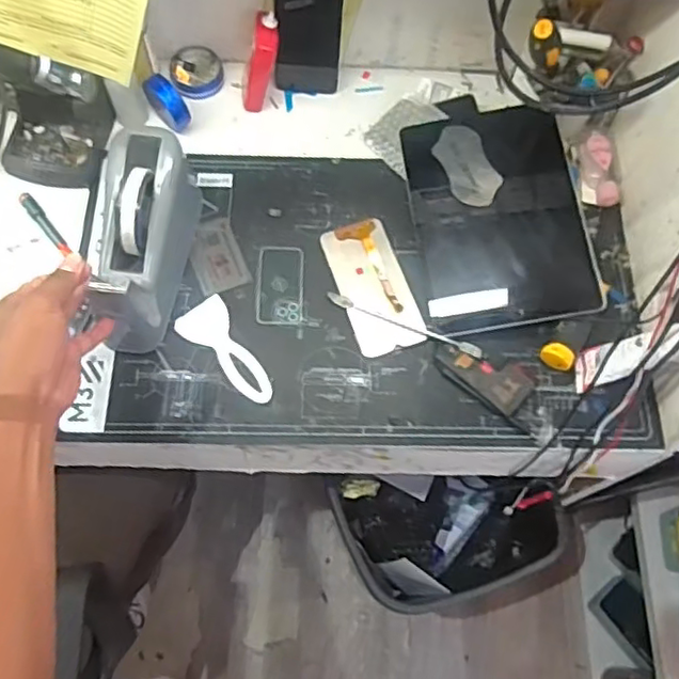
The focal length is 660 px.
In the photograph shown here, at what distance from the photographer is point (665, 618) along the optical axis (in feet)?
3.327

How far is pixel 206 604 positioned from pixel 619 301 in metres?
0.965

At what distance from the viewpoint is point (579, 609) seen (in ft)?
4.198

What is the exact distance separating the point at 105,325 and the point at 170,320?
0.306ft

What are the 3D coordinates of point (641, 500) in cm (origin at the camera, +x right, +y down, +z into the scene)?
(49.6, 26.4, 108.8)

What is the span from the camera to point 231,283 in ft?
2.271

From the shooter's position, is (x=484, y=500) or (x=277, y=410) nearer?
(x=277, y=410)

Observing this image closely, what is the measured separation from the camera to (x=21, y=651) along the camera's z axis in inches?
14.96

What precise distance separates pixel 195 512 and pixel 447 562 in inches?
22.13

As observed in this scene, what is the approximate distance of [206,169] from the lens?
29.54 inches

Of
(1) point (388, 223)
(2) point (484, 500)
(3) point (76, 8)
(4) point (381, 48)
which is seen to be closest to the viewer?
(3) point (76, 8)

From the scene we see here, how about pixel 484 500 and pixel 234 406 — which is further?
pixel 484 500

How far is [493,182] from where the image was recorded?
713mm

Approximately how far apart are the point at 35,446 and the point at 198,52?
540mm

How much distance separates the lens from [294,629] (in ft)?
4.153

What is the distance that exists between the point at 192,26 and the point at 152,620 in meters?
1.030

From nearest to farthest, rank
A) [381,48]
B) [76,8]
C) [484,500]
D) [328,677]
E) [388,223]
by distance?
[76,8] → [388,223] → [381,48] → [484,500] → [328,677]

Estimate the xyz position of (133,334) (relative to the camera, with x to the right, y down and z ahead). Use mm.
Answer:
(-203, -5, 655)

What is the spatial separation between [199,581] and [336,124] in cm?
91.8

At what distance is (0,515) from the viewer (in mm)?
412

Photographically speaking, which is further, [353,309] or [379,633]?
[379,633]

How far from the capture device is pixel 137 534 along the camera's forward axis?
815 millimetres

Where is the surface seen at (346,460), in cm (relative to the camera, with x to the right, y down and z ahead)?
(0.7, 12.7, 69.5)
